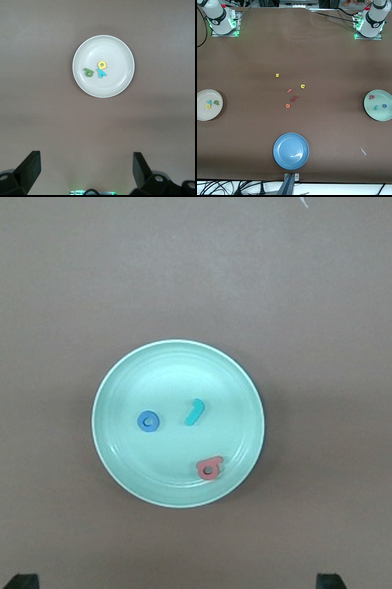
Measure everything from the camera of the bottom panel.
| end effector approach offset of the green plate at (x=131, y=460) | 15.6 inches |
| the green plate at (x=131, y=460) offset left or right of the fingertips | 3.3 inches to the left |
